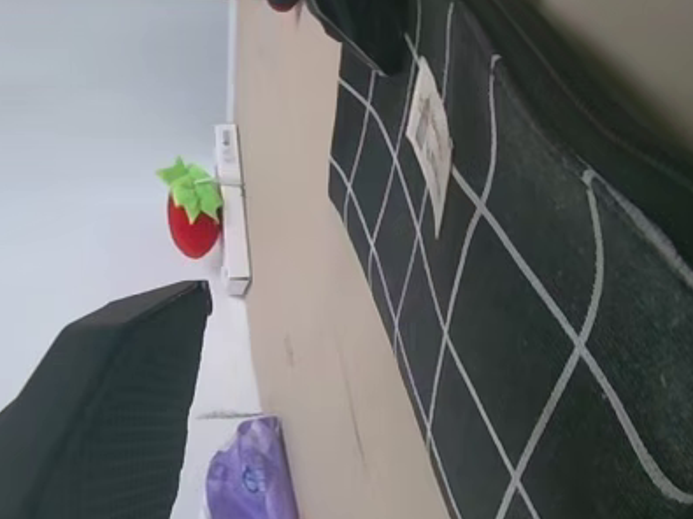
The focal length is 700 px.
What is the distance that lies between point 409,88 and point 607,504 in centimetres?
12.3

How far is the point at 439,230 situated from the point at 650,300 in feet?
0.298

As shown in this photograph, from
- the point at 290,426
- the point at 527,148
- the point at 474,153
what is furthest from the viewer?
the point at 290,426

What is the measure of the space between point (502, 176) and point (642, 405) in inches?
2.07

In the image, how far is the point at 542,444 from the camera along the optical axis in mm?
124

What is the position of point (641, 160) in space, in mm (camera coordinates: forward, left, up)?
(86, -38, 13)

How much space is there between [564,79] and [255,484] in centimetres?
50.1

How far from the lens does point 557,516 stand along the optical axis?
0.122 metres

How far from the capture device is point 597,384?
0.100 m

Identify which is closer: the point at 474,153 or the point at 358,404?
the point at 474,153

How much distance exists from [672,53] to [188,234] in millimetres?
706

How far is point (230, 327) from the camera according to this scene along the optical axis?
2.639 ft

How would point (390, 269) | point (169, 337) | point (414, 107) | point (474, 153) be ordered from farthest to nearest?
point (390, 269) → point (414, 107) → point (474, 153) → point (169, 337)

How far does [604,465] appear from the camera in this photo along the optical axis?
0.102 m

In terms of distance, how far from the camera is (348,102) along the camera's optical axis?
10.35 inches

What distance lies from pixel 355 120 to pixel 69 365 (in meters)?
0.197

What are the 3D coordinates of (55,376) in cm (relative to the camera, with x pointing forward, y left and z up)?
(6.9, 2.8, -1.2)

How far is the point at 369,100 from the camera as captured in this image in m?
0.232

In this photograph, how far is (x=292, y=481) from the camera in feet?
1.819

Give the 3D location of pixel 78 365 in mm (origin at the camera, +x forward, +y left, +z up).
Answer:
(70, 27, -11)

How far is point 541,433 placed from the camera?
0.124 meters

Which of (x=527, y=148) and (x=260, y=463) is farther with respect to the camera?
(x=260, y=463)

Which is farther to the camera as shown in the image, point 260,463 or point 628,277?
point 260,463
